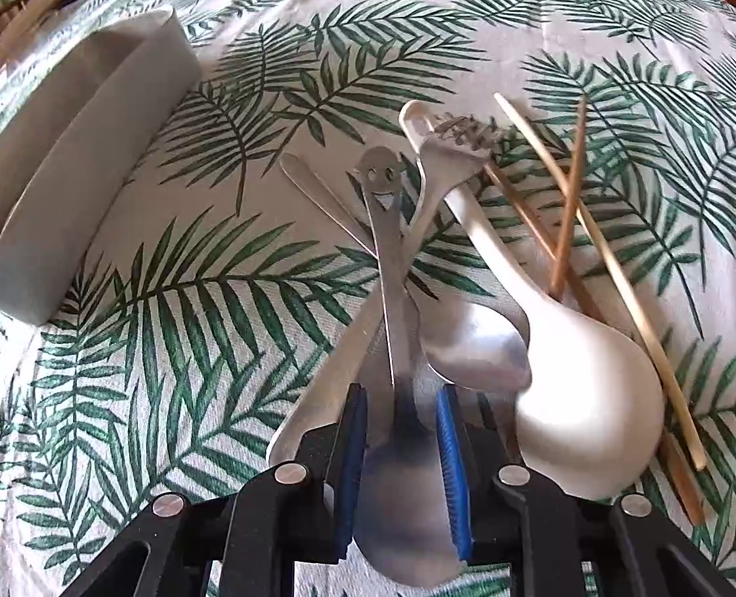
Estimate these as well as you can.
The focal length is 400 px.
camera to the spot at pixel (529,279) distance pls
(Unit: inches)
around 5.2in
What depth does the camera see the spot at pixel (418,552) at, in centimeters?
around 10.6cm
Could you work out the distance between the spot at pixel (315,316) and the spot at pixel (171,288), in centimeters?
around 6.8cm
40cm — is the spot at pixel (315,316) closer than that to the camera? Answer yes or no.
yes
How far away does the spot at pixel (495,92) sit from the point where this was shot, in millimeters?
around 183mm
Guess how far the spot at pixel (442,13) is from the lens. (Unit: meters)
around 0.222m
